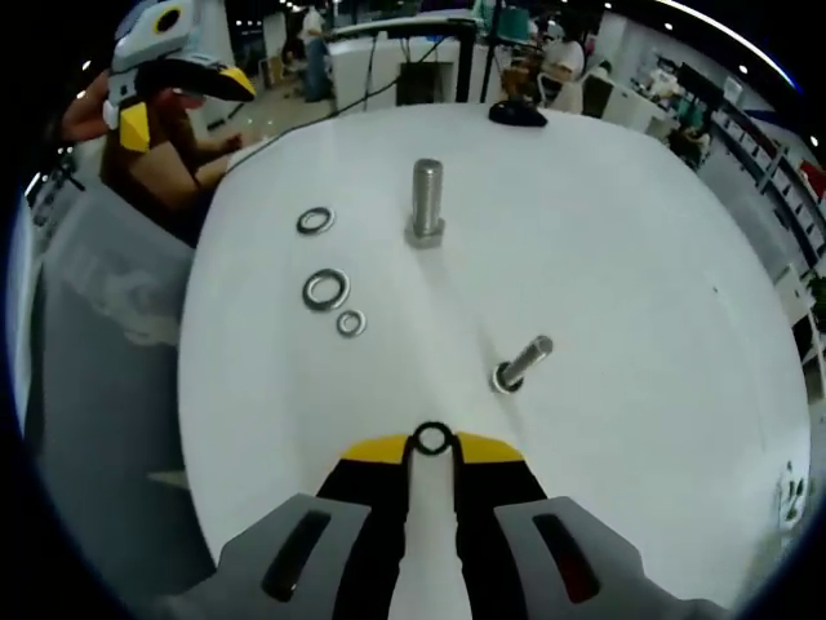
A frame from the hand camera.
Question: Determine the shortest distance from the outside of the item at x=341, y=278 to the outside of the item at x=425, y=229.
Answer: 56 mm.

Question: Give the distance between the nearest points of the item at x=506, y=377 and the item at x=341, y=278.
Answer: 108 mm.

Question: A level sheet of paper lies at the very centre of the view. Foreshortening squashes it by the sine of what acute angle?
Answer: 61°.

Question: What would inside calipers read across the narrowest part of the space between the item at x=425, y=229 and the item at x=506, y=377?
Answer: 101 mm.

